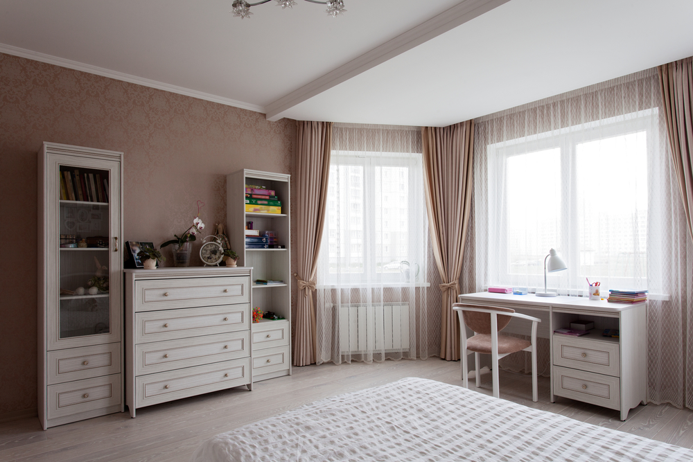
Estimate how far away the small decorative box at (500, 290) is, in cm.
390.8
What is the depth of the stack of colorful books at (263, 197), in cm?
391.0
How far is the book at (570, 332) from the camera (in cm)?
314.9
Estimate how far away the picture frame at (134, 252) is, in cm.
322.1
